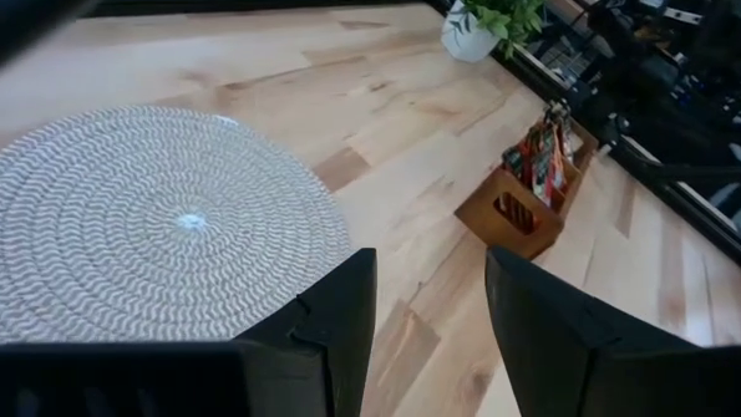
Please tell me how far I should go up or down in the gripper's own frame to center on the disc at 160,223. Down 3.4 cm.
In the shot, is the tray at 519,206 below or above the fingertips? Above.
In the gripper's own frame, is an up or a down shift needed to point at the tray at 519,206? Down.
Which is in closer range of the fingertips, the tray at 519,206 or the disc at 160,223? The disc.
